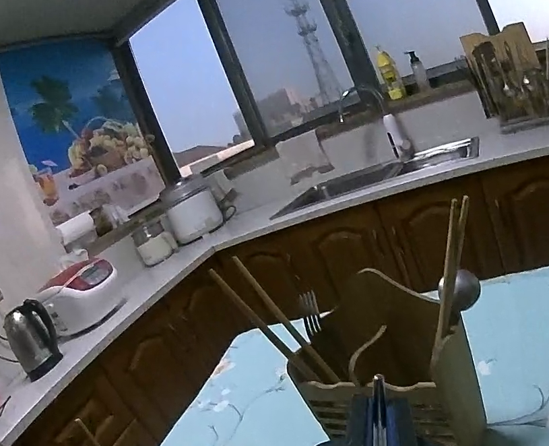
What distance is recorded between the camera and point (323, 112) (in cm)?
204.3

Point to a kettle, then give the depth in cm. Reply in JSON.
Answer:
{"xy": [31, 339], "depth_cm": 114.3}

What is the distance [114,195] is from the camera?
7.293ft

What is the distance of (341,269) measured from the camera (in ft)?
4.939

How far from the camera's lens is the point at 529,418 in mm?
305

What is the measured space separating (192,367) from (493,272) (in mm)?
1126

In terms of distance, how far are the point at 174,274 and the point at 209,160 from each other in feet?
3.560

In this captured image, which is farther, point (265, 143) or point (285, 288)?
point (265, 143)

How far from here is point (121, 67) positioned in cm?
246.3

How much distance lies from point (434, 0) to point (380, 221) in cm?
117.6

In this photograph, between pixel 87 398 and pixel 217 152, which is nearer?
pixel 87 398

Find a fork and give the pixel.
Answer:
[310,311]

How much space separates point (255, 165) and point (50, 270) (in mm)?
1140

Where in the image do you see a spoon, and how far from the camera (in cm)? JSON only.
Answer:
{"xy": [463, 290], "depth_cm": 30.5}

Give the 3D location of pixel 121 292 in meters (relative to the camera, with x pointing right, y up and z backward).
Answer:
(-0.587, -0.236, -1.486)

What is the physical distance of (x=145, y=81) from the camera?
2.516 meters

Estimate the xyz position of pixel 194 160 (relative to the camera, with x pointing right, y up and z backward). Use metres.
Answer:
(-0.504, 0.396, -2.534)

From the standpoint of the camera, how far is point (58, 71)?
2050 millimetres

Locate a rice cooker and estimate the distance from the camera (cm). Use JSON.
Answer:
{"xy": [82, 295], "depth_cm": 128.7}

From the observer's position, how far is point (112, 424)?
1.102 metres

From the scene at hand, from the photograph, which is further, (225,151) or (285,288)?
(225,151)
